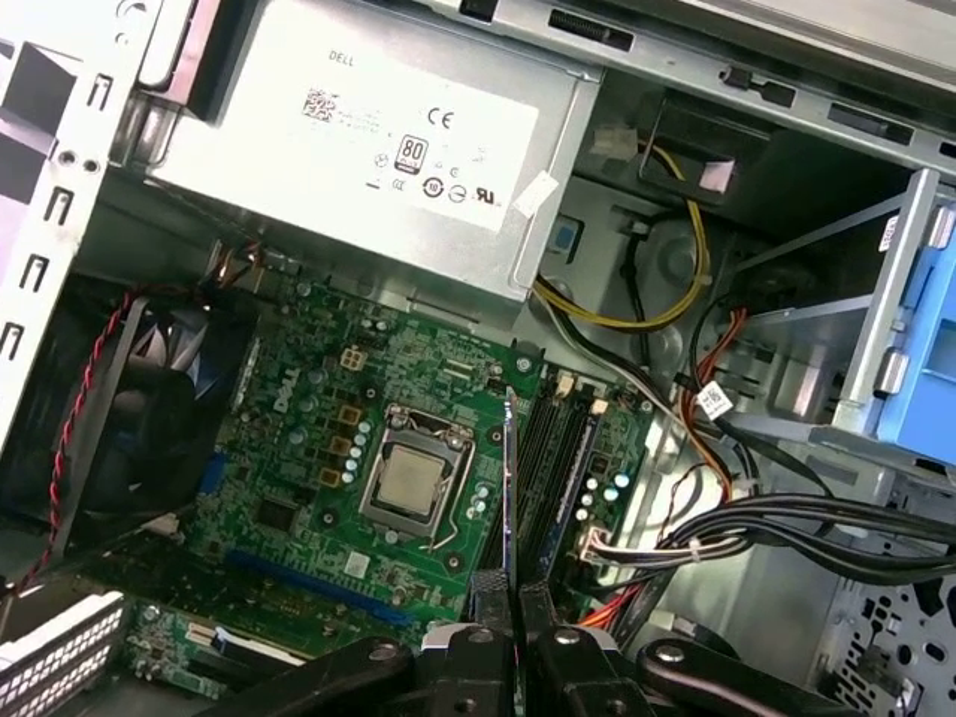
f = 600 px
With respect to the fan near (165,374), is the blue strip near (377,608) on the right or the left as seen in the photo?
Right.

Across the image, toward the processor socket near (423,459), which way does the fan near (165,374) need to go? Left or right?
Right.

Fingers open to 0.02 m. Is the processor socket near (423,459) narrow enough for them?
No.

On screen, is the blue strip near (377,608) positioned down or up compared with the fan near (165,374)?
Down.

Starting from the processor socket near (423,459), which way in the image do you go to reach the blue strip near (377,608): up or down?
Down.

